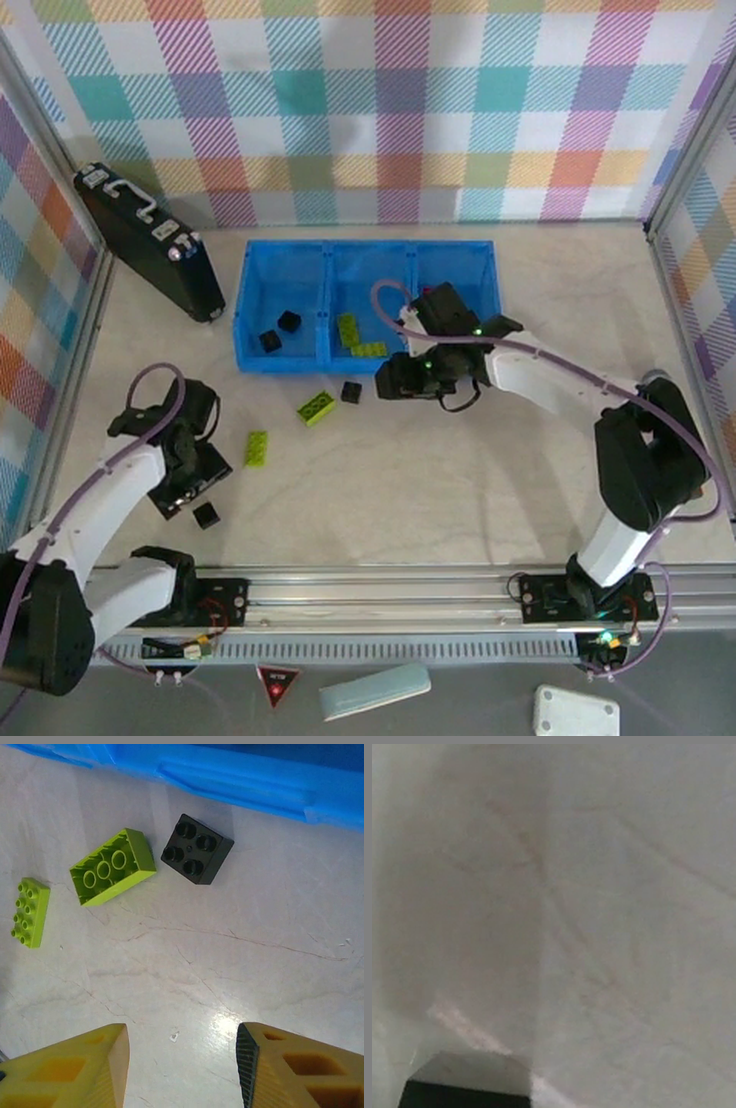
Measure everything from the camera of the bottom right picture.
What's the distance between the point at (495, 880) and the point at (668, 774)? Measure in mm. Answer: 42mm
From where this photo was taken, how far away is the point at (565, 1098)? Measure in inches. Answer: 5.5in
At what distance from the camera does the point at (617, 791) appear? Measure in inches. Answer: 4.7in
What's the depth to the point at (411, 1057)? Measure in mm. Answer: 133mm
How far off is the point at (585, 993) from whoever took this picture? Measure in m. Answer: 0.132m
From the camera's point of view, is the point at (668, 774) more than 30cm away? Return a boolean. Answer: False
